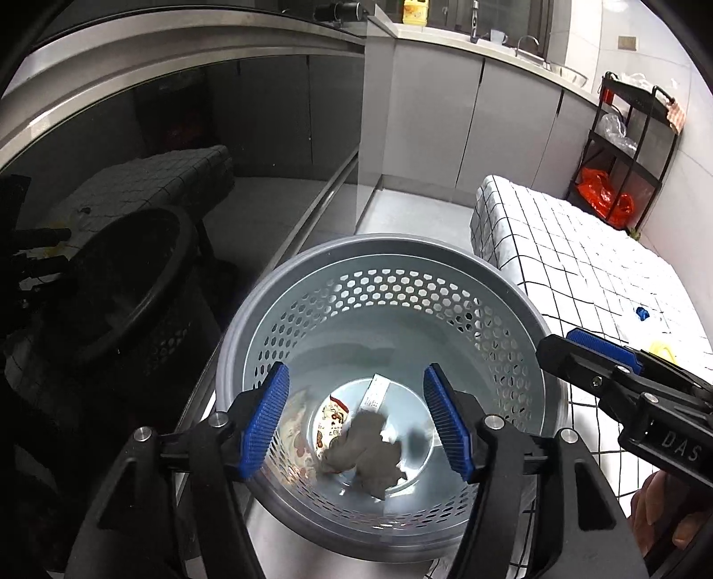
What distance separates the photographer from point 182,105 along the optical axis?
126mm

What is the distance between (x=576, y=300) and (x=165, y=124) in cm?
43.5

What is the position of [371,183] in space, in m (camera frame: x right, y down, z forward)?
(0.057, -0.446, 0.990)

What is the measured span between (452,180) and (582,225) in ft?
2.694

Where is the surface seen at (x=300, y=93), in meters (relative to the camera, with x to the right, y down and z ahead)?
(-0.073, -0.264, 0.274)

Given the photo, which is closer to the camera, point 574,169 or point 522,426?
point 522,426

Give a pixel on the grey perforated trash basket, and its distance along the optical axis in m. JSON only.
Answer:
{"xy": [383, 243], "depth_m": 0.257}

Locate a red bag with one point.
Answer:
[602, 198]

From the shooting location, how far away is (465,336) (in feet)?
0.932

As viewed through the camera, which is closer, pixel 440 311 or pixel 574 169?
pixel 440 311

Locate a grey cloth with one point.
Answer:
(365, 454)

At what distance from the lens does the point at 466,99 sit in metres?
0.813

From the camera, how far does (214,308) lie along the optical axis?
253mm

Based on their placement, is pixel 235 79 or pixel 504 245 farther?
pixel 504 245

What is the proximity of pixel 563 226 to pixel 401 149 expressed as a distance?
0.895 m

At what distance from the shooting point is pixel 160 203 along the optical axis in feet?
0.490

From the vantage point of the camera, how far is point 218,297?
0.837 ft

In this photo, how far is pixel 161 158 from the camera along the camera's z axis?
0.436 ft

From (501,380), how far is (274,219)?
1.057ft

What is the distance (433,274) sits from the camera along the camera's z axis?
0.882 feet
